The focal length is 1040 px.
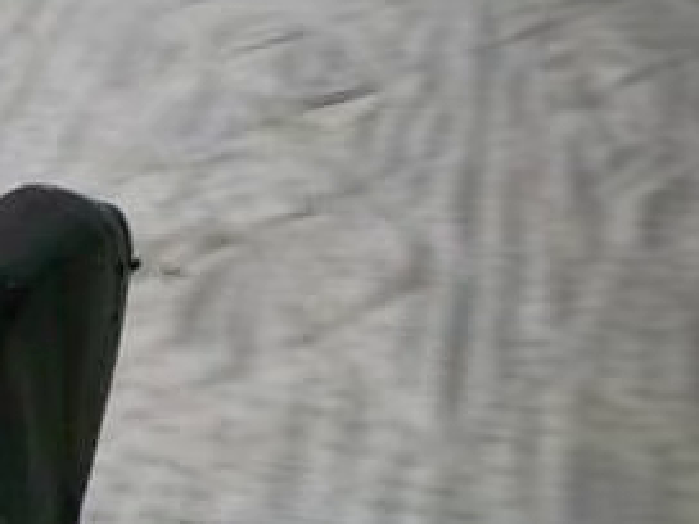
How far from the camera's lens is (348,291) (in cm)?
59.2

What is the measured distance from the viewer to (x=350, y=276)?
60.1cm

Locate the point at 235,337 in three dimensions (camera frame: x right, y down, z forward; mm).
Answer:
(-60, 40, 567)

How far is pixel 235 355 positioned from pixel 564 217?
222 millimetres

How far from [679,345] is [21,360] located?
1.736 feet

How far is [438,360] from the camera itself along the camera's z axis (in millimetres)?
556

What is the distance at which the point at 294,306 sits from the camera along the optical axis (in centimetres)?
58.4

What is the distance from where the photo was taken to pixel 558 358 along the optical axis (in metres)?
0.558

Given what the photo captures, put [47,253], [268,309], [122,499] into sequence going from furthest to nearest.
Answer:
[268,309]
[122,499]
[47,253]

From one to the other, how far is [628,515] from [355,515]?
0.125m

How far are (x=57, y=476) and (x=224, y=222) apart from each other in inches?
21.75

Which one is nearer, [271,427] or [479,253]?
[271,427]

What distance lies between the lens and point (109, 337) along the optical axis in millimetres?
101

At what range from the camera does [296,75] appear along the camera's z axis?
75.3 cm

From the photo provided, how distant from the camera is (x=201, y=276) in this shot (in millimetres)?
601

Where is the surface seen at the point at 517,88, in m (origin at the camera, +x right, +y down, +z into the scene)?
(0.122, -0.125, 0.746)

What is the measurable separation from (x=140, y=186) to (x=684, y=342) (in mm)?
339

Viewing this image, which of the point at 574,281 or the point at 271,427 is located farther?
the point at 574,281

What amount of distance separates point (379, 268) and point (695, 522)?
0.219m

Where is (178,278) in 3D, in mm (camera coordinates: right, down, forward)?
(-96, 9, 601)

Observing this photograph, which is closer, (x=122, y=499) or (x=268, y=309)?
(x=122, y=499)

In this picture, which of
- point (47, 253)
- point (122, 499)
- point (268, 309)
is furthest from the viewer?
point (268, 309)

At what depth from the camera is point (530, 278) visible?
0.603 metres
